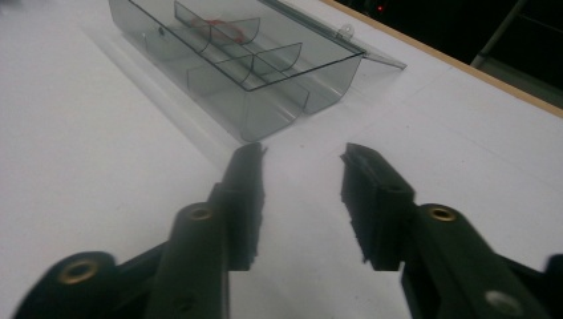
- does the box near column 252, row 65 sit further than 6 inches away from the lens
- Yes.
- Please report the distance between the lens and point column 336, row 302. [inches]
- About 5.2 inches.
